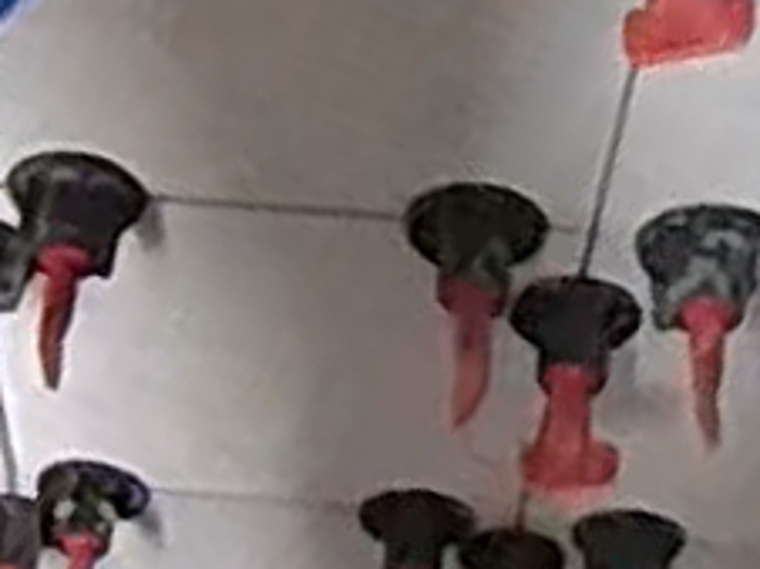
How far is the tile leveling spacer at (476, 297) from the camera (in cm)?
49.7
